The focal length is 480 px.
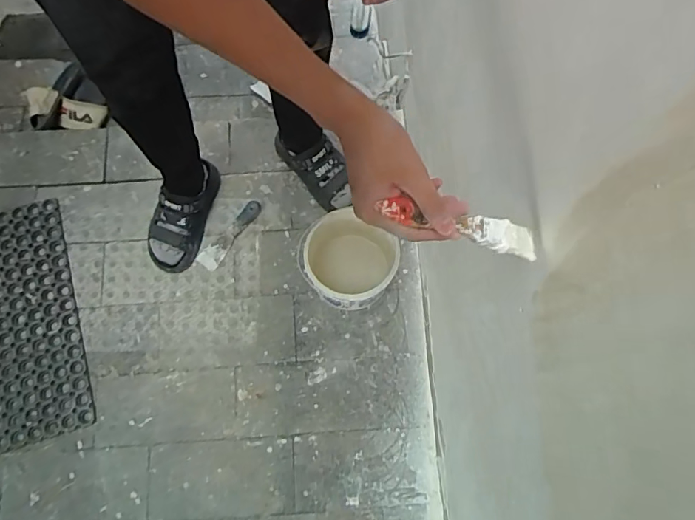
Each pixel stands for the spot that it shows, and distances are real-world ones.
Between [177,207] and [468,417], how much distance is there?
742mm

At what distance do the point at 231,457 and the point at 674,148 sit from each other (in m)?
1.008

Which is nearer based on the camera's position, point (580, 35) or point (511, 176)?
point (580, 35)

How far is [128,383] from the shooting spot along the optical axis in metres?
1.061

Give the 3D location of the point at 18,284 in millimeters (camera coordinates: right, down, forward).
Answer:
(-761, 56, 1099)

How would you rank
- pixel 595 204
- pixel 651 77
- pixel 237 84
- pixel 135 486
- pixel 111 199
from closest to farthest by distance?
pixel 651 77 → pixel 595 204 → pixel 135 486 → pixel 111 199 → pixel 237 84

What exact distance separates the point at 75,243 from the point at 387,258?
0.738 metres

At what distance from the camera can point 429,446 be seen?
40.93 inches

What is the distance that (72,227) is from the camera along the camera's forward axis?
3.723 feet

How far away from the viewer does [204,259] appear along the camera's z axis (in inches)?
44.26

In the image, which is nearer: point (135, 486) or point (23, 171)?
point (135, 486)

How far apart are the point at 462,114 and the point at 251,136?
0.671m

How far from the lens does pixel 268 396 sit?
1058 millimetres

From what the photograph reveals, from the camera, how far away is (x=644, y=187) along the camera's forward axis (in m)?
0.313

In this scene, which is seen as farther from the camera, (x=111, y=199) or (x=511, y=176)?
(x=111, y=199)

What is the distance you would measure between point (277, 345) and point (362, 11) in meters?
1.170

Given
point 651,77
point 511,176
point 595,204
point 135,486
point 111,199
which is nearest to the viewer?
point 651,77

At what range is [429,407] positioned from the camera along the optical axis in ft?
3.467

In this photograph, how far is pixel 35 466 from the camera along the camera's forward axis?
102.3 cm

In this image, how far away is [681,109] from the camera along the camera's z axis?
0.274 m

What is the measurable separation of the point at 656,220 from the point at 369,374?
2.739 feet

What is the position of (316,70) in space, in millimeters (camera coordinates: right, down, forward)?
(-25, -148, 372)

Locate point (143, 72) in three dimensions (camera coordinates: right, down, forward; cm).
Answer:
(-28.4, -26.1, 66.1)
